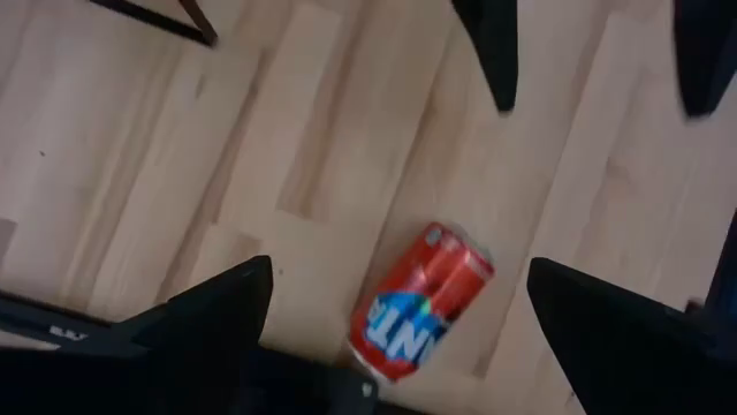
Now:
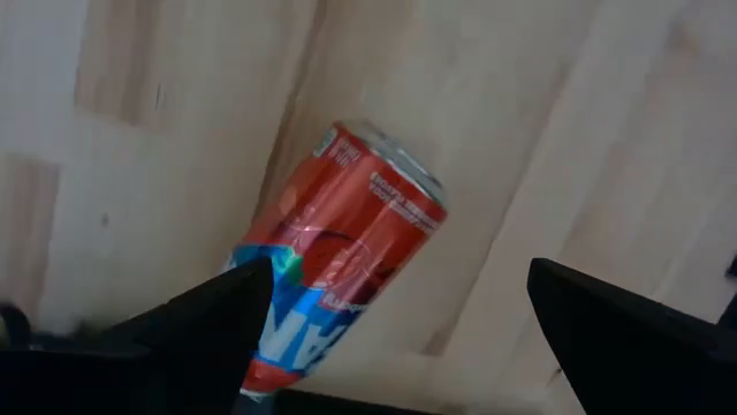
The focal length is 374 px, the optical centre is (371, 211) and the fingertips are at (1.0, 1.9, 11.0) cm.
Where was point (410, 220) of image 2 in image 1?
[476, 272]
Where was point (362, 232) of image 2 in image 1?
[450, 277]
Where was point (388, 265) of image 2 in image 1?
[463, 296]
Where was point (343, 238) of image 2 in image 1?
[440, 281]
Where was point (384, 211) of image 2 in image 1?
[462, 266]
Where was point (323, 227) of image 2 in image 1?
[429, 275]
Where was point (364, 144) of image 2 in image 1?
[450, 233]
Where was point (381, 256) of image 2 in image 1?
[461, 293]
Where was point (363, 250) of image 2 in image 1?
[451, 288]
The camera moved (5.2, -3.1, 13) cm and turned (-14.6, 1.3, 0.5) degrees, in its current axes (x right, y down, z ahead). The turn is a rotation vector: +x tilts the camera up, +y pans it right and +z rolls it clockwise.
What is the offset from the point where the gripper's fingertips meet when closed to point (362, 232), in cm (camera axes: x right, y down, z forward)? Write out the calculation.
In image 1: (450, 277)
Lens distortion: small
Corrected for the turn = (450, 277) rotated by (14.6, -1.3, -0.5) degrees = (440, 180)
Shift in x = 440 - 362 = 78 px
Pixels from centre = 440 - 371 = 69 px
Depth = (focal length * move right - pixels from centre * move ahead) / shift = (374 * 5.2 - 69 * 13) / 78 = (1944.8 - 897) / 78 = 1047.8 / 78 = 13.4 cm
Right of the camera = (x - centre x) * depth / focal length = (362 - 371) * 13.4 / 374 = -0.3 cm
Down from the camera = (y - centre y) * depth / focal length = (232 - 211) * 13.4 / 374 = 0.8 cm
Offset = (right, down, depth) - fingertips = (-0.3, 0.8, 13.4) - (1.0, 1.9, 11.0) = (-1.3, -1.1, 2.4) cm
Between the fingers? no
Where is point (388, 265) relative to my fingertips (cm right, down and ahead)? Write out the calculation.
In image 1: (463, 296)
Lens distortion: small
Corrected for the turn = (463, 296) rotated by (14.6, -1.3, -0.5) degrees = (452, 198)
Shift in y = 198 - 265 = -67 px
Pixels from centre = 198 - 211 = -13 px
Depth = (focal length * move down - pixels from centre * move ahead) / shift = (374 * (-3.1) - (-13) * 13) / (-67) = (-1159.4 - (-169)) / (-67) = -990.4 / (-67) = 14.8 cm
Right of the camera = (x - centre x) * depth / focal length = (388 - 371) * 14.8 / 374 = 0.7 cm
Down from the camera = (y - centre y) * depth / focal length = (265 - 211) * 14.8 / 374 = 2.1 cm
Offset = (right, down, depth) - fingertips = (0.7, 2.1, 14.8) - (1.0, 1.9, 11.0) = (-0.3, 0.2, 3.8) cm
Between the fingers? no
